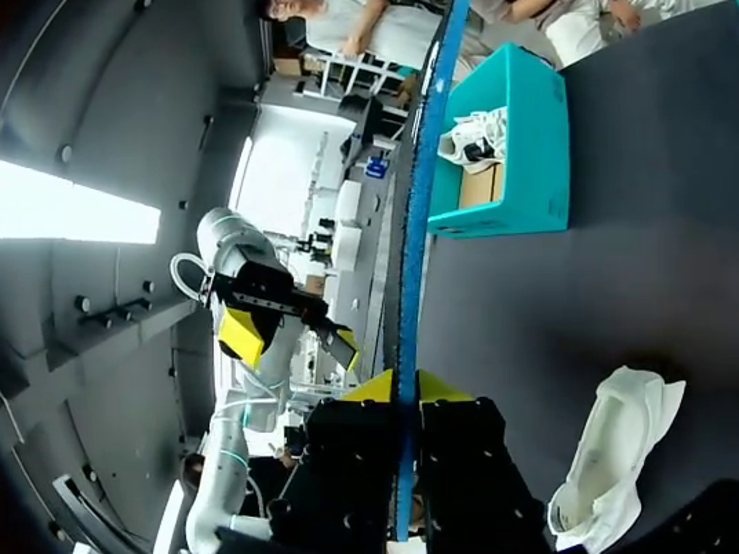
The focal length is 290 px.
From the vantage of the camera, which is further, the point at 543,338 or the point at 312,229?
the point at 312,229

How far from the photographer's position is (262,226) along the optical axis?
451.6cm

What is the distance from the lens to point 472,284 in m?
0.606

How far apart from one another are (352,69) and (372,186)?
3047 millimetres

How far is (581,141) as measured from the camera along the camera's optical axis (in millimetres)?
327

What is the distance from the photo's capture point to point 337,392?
6.949 ft

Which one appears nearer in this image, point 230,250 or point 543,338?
point 230,250

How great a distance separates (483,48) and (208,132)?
4.658 meters

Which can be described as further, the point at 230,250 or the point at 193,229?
the point at 193,229

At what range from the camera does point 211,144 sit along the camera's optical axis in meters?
4.053

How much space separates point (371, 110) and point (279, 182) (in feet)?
6.904

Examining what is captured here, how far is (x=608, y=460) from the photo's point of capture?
16.5 cm

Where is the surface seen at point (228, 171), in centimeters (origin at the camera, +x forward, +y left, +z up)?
(420.9, 241.2, 170.3)

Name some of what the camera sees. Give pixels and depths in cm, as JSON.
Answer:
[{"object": "shoe", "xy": [614, 465], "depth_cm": 15.6}, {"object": "insole", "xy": [419, 174], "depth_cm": 7.6}]

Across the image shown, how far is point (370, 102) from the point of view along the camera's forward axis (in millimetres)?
3096

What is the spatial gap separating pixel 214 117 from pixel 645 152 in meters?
5.535

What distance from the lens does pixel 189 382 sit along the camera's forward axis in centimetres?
427.1

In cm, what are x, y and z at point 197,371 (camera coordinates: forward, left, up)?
(431.4, 309.7, -167.5)
